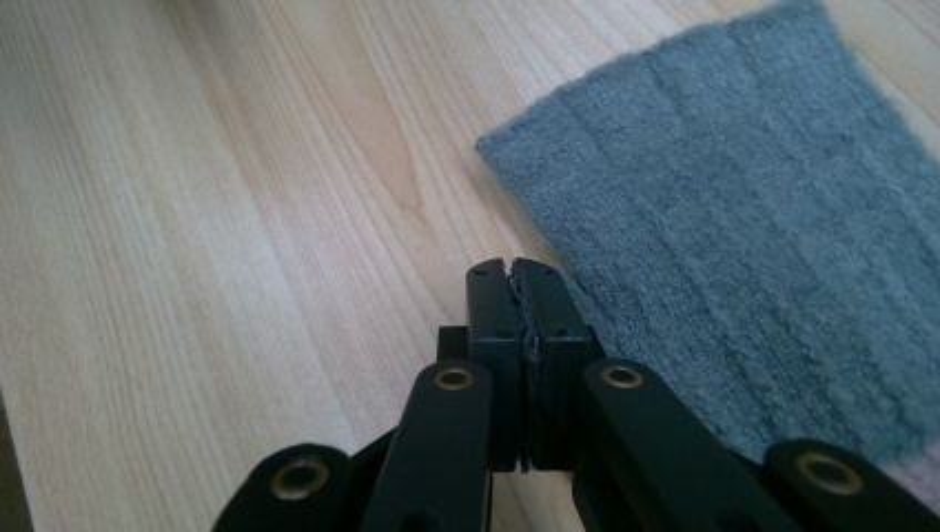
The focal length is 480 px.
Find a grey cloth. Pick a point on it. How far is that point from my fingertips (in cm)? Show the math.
Where the fingertips would meet: pixel (507, 293), depth ≈ 11.2 cm
Grey cloth: pixel (719, 174), depth ≈ 11.8 cm
Ahead = object depth - fingertip depth = 11.8 - 11.2 = 0.6 cm
Right of the fingertips ≈ 5.3 cm
Down from the fingertips ≈ -2.9 cm
Total distance = √(ahead² + right² + down²) = √(0.6² + 5.3² + (-2.9)²) = 6.1 cm
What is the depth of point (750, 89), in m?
0.122
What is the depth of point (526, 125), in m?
0.126
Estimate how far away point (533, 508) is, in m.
0.105
